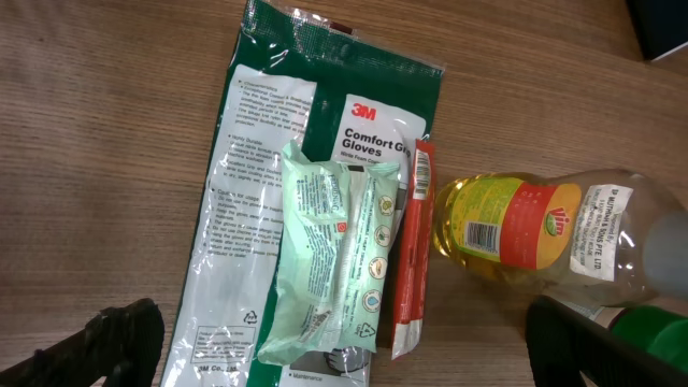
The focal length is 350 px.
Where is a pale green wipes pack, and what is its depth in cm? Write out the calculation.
Location: (340, 195)
Edges: (318, 350), (341, 163)
Apparent size = √((341 - 318)² + (350 - 163)²) = 188 px
Physical size ≈ 10.7 cm
Depth = focal length · physical size / apparent size = 350 · 10.7 / 188 = 19.9 cm
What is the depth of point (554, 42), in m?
0.279
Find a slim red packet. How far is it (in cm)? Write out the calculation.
Location: (412, 274)
Edges: (404, 354), (425, 142)
Apparent size = √((425 - 404)² + (354 - 142)²) = 213 px
Physical size ≈ 14.3 cm
Depth = focal length · physical size / apparent size = 350 · 14.3 / 213 = 23.5 cm
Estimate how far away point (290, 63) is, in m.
0.217
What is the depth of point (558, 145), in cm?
28.0
